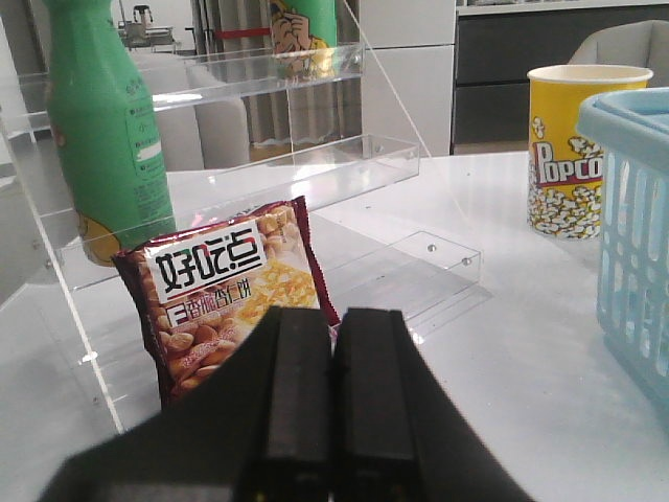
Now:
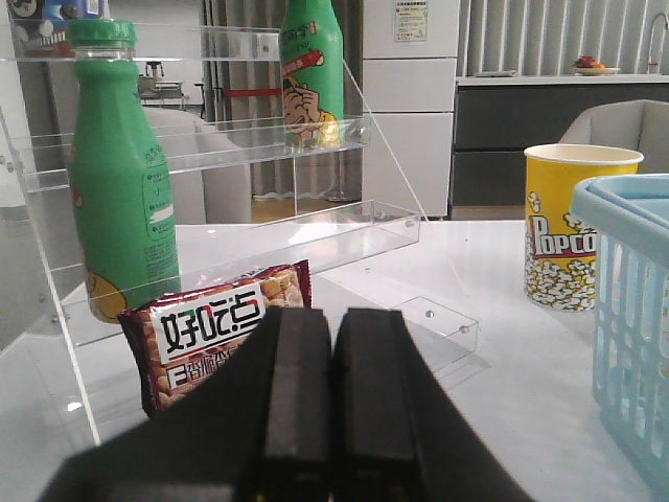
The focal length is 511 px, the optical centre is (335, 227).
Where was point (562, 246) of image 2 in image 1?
[567, 172]
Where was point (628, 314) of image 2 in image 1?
[635, 235]
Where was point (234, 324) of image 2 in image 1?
[232, 262]
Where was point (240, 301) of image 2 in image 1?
[237, 239]
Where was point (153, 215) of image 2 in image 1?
[139, 153]
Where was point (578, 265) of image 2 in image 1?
[583, 191]
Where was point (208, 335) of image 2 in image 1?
[206, 273]
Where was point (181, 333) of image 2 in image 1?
[178, 272]
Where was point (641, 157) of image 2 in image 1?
[650, 74]
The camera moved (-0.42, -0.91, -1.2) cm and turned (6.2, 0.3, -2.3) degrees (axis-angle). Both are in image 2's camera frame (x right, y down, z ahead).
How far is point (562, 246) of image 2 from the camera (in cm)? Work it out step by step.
In image 1: (567, 172)
Lens distortion: small
With the camera's turn undone = (567, 172) rotated by (-6.2, -0.3, 2.3) degrees = (564, 237)
Disparity in y = 237 - 246 = -9 px, too small to triangulate
Depth: about 55.2 cm
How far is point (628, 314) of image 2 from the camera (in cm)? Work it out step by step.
In image 1: (635, 235)
Lens distortion: small
With the camera's turn undone = (635, 235) rotated by (-6.2, -0.3, 2.3) degrees = (632, 303)
Disparity in y = 303 - 314 = -11 px
Pixels from centre = 303 - 227 = 76 px
Depth = (focal length * move down - pixels from centre * move ahead) / disparity = (511 * (-0.91) - 76 * (-1.2)) / (-11) = (-465.01 - (-91.2)) / (-11) = -373.81 / (-11) = 34.0 cm
